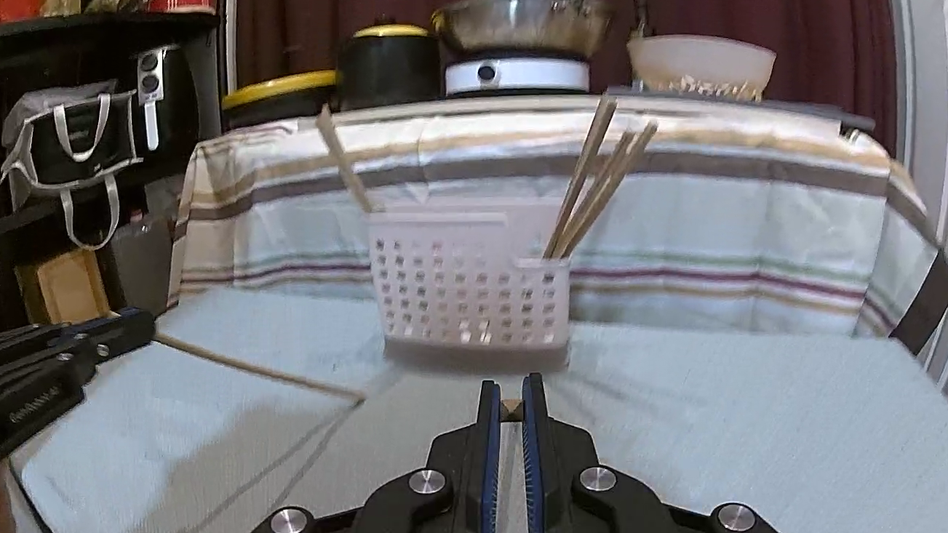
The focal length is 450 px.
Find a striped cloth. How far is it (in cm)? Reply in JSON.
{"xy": [749, 219], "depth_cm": 48.6}
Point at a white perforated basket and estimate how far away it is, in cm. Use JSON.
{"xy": [461, 275], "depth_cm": 38.8}
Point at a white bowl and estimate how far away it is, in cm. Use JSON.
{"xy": [671, 61], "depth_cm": 52.8}
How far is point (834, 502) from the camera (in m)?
0.216
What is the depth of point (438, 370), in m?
0.410
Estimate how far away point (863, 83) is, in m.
0.636
